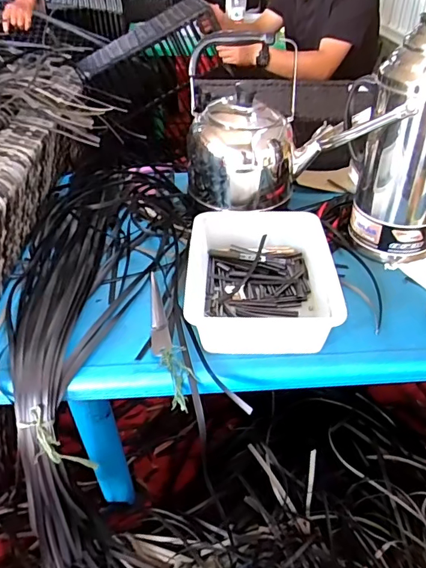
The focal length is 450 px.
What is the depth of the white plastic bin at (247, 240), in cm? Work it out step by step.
Opposite edges: (182, 307), (347, 307)
Physical size ≈ 25.1 cm
Size in pixels = 347 - 182 = 165 px
Distance = focal length × physical size / size in pixels = 450 × 25.1 / 165 = 68.5 cm
